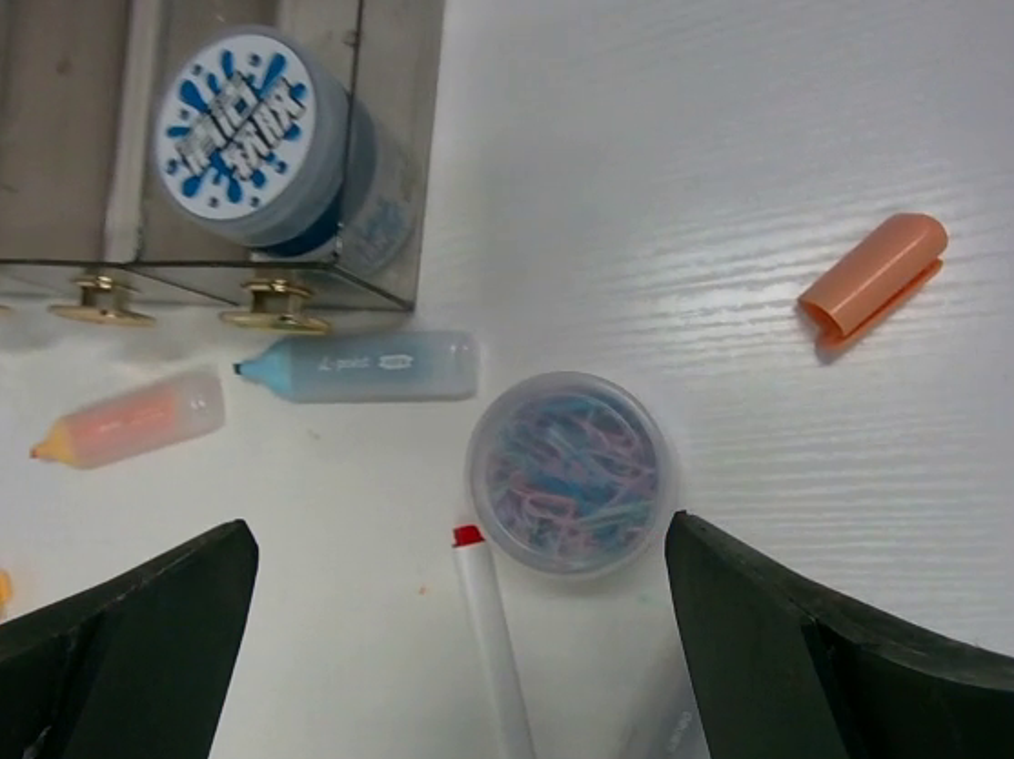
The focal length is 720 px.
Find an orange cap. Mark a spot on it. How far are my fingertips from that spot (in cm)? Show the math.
Where the fingertips would meet: pixel (458, 535), depth ≈ 14.9 cm
Orange cap: pixel (894, 259), depth ≈ 20.8 cm
Ahead = object depth − fingertip depth = 20.8 − 14.9 = 5.9 cm
Right of the fingertips ≈ 12.5 cm
Down from the fingertips ≈ -7.3 cm
Straight-line distance = √(ahead² + right² + down²) = √(5.9² + 12.5² + (-7.3)²) = 15.6 cm
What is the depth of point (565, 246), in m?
0.259
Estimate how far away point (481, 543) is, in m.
0.259
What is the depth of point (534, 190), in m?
0.263
